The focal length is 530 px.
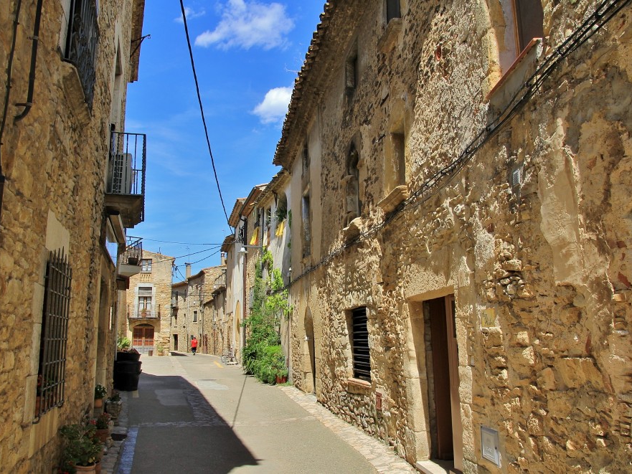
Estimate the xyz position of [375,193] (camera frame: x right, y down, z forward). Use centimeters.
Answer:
(90, -66, 802)

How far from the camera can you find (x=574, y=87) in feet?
11.8

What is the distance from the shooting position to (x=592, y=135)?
3.44m

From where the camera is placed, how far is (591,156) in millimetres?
3452

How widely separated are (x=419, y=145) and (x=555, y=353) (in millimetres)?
3350

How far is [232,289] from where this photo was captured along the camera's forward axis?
26.6 metres

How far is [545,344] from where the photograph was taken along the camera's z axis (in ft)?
13.1

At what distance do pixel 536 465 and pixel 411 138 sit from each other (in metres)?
4.07

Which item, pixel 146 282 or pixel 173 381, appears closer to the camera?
pixel 173 381

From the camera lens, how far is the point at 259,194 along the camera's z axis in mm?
21057

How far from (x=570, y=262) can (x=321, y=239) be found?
789 cm

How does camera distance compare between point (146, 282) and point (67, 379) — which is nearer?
point (67, 379)

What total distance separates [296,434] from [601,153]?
21.7 feet

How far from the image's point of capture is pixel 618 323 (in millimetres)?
3225

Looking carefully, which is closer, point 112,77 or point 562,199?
point 562,199

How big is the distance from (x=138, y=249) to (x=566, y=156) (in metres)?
13.7

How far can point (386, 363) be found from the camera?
7422 millimetres

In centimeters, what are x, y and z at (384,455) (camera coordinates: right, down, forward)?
(89, 285, 690)

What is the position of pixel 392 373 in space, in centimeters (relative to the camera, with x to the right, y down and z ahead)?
(105, 187, 721)

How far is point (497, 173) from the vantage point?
4645 mm

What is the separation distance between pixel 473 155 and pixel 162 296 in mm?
40165

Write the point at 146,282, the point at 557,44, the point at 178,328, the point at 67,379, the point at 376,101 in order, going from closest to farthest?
the point at 557,44 < the point at 67,379 < the point at 376,101 < the point at 146,282 < the point at 178,328

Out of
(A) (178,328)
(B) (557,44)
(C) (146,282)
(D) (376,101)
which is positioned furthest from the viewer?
(A) (178,328)
